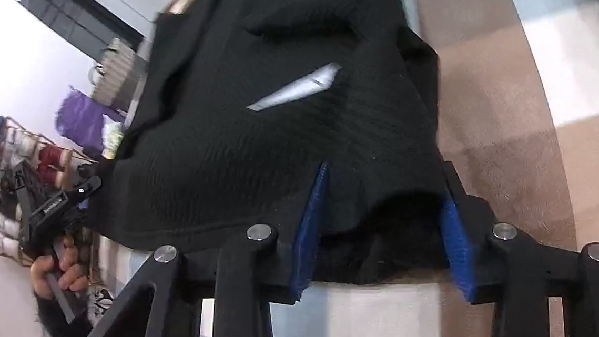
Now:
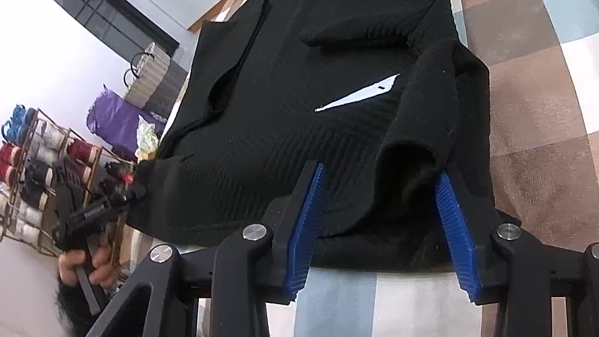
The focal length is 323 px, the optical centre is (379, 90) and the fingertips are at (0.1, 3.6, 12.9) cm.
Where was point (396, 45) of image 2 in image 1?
[337, 30]
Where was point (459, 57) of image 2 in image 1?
[403, 42]
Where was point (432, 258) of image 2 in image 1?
[379, 267]
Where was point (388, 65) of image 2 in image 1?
[329, 53]
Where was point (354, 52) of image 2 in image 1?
[297, 40]
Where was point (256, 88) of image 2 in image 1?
[202, 83]
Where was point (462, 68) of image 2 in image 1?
[406, 54]
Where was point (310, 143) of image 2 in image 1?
[256, 139]
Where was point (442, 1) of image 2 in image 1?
out of view
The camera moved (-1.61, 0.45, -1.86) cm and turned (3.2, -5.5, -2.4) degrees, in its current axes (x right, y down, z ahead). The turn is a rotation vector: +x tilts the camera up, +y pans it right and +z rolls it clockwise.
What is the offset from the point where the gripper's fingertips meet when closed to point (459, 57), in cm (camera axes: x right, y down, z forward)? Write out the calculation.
Match in image 1: (403, 42)
Lens distortion: too large to triangulate
Estimated depth ≈ 16.9 cm
Right of the camera = (x - centre x) × depth / focal length = (459 - 379) × 16.9 / 323 = 4.2 cm
Down from the camera = (y - centre y) × depth / focal length = (57 - 90) × 16.9 / 323 = -1.7 cm
Offset = (right, down, depth) - fingertips = (4.2, -1.7, 16.9) - (0.1, 3.6, 12.9) = (4.1, -5.3, 4.0) cm
Would the fingertips close on that exact spot? no
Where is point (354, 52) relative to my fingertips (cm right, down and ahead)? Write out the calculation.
Match in image 1: (297, 40)
Lens distortion: too large to triangulate
Estimated depth ≈ 25.5 cm
Right of the camera = (x - centre x) × depth / focal length = (354 - 379) × 25.5 / 323 = -2.0 cm
Down from the camera = (y - centre y) × depth / focal length = (52 - 90) × 25.5 / 323 = -3.0 cm
Offset = (right, down, depth) - fingertips = (-2.0, -3.0, 25.5) - (0.1, 3.6, 12.9) = (-2.1, -6.6, 12.6) cm
Would the fingertips close on that exact spot? no
